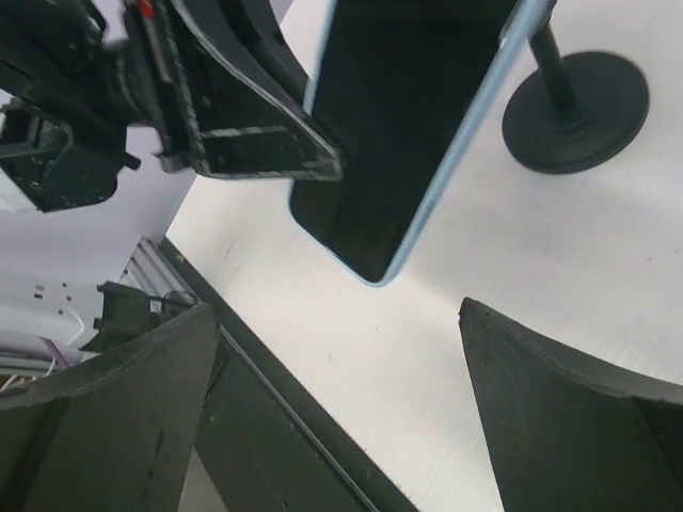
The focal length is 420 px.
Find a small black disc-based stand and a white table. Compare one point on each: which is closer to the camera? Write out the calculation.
Small black disc-based stand: pixel (581, 113), depth ~ 33.7 cm
White table: pixel (428, 352), depth ~ 37.4 cm
Depths: 33.7 < 37.4
Answer: small black disc-based stand
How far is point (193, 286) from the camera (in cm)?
65.4
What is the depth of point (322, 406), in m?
0.43
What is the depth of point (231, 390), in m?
0.52
